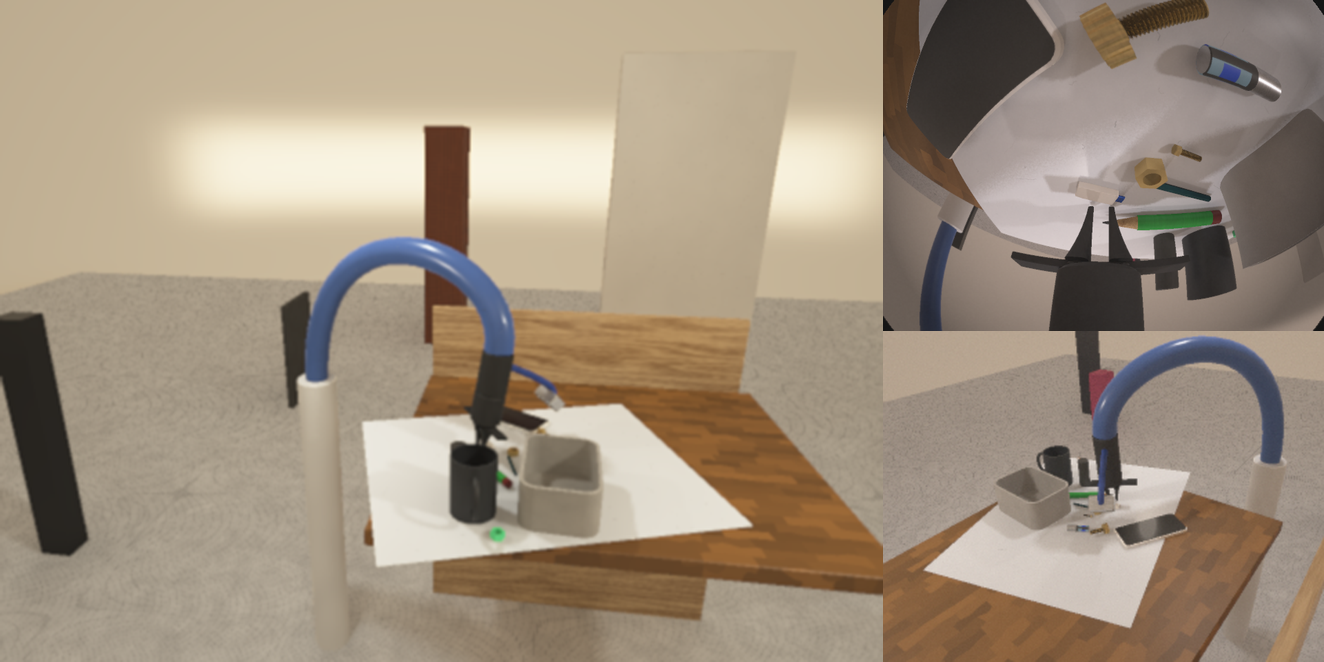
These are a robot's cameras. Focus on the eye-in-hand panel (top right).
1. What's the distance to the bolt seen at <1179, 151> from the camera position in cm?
8.9 cm
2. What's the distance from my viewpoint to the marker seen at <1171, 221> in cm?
14.6 cm
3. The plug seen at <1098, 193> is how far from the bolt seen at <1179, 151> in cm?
6.7 cm
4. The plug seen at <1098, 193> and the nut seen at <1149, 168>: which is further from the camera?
the plug
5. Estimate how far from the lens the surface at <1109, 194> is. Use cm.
12.5 cm
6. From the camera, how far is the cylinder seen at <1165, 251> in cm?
17.9 cm
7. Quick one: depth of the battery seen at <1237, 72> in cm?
4.5 cm
